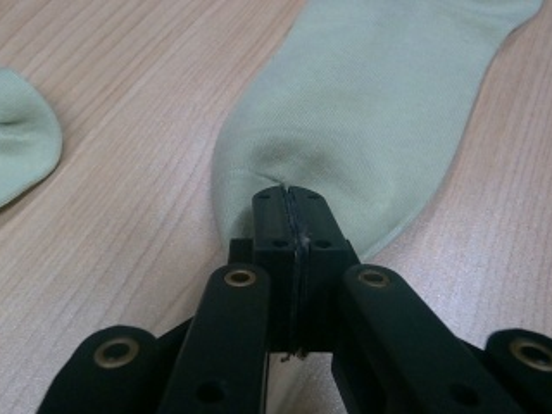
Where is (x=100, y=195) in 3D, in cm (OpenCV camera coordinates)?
(-5.7, -0.4, 11.7)

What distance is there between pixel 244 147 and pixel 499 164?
0.09m

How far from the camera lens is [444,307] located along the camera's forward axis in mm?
107

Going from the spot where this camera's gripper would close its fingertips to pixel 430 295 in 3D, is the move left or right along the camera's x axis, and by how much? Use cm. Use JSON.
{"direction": "right", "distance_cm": 4.2}

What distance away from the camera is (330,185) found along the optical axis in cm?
11.8

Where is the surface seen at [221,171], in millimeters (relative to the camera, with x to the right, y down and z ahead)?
(-16, -10, 107)

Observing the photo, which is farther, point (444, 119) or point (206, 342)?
point (444, 119)

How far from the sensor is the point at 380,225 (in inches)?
4.46

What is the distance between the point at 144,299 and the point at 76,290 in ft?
0.07

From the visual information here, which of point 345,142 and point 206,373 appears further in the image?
point 345,142

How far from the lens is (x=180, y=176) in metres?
0.12

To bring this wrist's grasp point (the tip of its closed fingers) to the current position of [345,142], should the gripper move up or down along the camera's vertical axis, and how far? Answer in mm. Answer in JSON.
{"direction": "up", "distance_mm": 29}

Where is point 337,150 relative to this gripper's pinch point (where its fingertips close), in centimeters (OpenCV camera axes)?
(1.8, -2.5, 0.7)

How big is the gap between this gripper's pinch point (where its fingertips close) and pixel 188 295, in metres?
0.03

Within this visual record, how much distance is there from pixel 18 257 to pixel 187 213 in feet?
0.17

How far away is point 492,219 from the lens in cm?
12.0

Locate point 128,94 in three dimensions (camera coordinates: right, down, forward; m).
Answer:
(-0.055, -0.042, 0.136)

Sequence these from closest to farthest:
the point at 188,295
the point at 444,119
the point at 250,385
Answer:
the point at 250,385, the point at 188,295, the point at 444,119

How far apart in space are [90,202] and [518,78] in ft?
0.53

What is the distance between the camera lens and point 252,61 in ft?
0.48

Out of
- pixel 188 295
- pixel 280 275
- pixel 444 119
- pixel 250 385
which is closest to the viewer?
pixel 250 385

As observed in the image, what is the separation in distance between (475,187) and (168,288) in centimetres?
10.1

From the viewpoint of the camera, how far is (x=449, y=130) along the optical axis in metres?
0.13

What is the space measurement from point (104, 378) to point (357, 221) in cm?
8.1

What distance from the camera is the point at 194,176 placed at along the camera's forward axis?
0.12 meters

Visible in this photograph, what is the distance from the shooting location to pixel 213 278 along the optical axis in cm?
6.8

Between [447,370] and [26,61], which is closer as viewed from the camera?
[447,370]
